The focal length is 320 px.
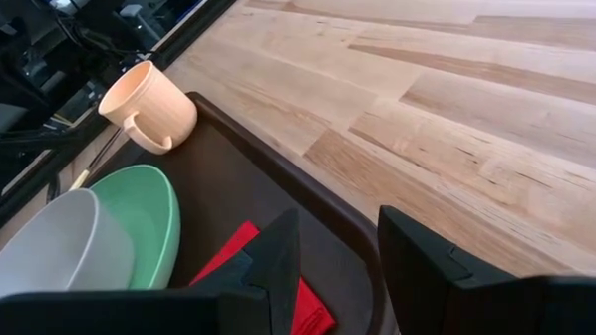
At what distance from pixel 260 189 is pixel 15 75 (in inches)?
15.33

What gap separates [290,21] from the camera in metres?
0.479

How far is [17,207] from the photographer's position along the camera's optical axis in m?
0.608

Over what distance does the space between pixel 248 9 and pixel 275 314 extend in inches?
24.80

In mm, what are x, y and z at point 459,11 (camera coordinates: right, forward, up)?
(156, 302, 150)

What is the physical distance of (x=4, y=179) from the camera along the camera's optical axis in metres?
0.686

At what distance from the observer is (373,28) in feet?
1.184

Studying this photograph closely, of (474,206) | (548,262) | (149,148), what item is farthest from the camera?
(149,148)

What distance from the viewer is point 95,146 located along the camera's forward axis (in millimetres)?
601

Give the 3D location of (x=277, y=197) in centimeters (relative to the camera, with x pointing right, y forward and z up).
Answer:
(-1.8, 28.5, -2.7)

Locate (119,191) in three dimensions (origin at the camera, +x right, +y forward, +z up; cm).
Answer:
(-21.6, 39.3, -2.9)

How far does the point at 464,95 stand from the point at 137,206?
36.0 cm

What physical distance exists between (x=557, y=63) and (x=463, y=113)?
0.070 metres

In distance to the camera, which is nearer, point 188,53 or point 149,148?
point 149,148

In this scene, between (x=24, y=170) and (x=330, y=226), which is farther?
(x=24, y=170)

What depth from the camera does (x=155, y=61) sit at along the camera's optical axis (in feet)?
2.104

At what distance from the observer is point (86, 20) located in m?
0.825

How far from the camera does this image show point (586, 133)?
0.616 feet

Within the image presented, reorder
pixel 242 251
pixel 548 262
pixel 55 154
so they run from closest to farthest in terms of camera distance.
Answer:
pixel 242 251 < pixel 548 262 < pixel 55 154

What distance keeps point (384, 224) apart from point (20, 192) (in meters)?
0.748

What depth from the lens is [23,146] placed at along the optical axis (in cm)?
57.6

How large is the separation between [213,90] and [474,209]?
395 millimetres

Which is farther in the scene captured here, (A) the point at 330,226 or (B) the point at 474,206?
(A) the point at 330,226
